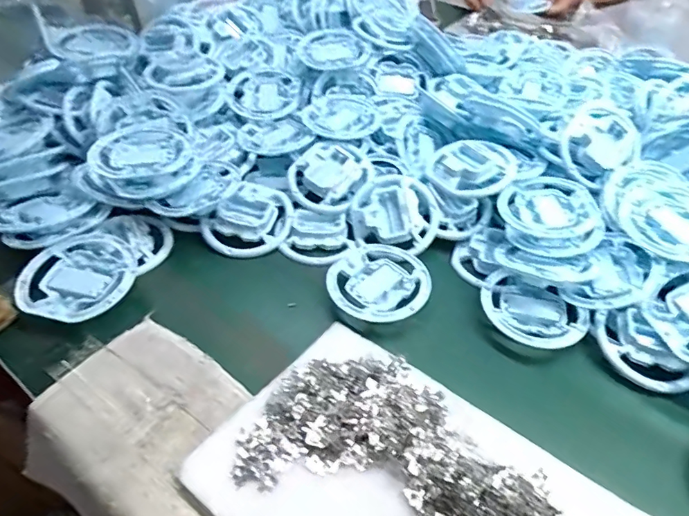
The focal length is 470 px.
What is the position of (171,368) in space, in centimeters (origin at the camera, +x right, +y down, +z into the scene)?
(-15.1, 9.7, 42.5)

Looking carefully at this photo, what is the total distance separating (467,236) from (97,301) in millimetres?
397

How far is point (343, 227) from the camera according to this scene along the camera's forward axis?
1.836 feet

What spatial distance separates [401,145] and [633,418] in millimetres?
392

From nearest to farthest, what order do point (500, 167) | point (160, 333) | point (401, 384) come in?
point (401, 384), point (160, 333), point (500, 167)

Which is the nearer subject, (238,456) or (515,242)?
(238,456)

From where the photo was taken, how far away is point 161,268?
0.535m

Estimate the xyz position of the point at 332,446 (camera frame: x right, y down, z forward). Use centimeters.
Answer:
(-0.9, 14.6, 36.4)

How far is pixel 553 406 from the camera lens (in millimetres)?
435

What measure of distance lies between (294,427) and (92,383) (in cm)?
18.5

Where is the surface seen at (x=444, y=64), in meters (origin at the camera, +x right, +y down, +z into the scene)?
(0.159, -0.307, 0.730)

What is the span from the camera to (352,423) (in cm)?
36.9

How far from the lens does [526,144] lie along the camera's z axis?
1.947ft

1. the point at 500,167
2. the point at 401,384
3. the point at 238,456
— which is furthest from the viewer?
the point at 500,167

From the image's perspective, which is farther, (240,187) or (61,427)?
(240,187)

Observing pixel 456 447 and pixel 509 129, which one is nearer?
pixel 456 447

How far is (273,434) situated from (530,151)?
18.25 inches

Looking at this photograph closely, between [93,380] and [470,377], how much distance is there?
0.342 m

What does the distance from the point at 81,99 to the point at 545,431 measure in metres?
0.694

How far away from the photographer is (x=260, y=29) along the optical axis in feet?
2.696

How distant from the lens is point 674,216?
47.6 centimetres

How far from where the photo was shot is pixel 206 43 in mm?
774

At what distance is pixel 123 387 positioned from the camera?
1.348 ft
